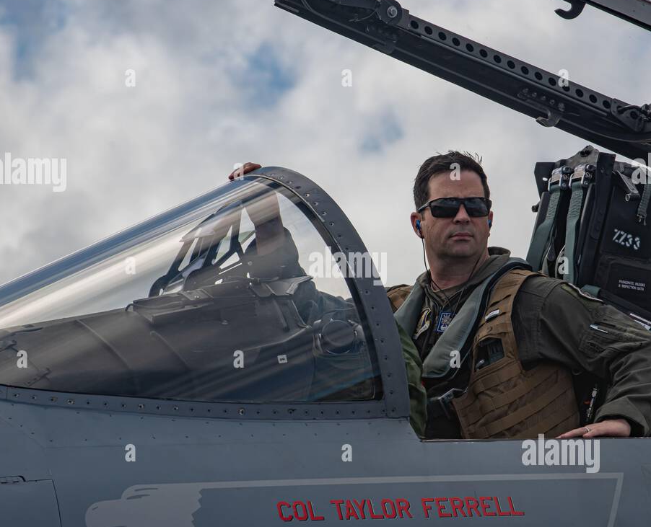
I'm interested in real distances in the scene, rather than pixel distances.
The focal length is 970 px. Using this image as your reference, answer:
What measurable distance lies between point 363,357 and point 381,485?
1.31ft

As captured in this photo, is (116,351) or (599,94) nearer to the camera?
(116,351)

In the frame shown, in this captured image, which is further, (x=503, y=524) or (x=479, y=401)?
(x=479, y=401)

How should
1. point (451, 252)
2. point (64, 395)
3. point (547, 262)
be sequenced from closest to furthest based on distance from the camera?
point (64, 395) → point (451, 252) → point (547, 262)

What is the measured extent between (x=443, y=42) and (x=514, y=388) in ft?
7.50

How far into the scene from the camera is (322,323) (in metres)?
2.79

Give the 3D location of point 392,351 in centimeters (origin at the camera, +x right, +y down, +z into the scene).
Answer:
(19, 25, 277)

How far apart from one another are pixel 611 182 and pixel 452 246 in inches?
45.5

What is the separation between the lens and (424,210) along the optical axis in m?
3.99

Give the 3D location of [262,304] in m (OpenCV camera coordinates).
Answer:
(-0.18, 0.12, 2.78)

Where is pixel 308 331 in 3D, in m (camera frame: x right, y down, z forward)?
(-0.05, 0.20, 2.76)

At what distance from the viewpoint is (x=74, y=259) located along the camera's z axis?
2.99 meters

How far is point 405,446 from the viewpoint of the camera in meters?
2.61

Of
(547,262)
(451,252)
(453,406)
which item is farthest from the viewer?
(547,262)

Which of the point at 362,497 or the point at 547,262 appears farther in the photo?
the point at 547,262

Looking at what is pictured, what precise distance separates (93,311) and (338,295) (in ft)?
2.28

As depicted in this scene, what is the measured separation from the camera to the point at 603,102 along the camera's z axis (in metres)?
5.17

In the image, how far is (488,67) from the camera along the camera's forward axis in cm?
503

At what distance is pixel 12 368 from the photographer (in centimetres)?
250

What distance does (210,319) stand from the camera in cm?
269

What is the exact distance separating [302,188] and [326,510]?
42.3 inches

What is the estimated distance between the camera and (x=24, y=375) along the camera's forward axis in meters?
2.48

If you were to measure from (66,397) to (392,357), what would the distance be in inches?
35.5
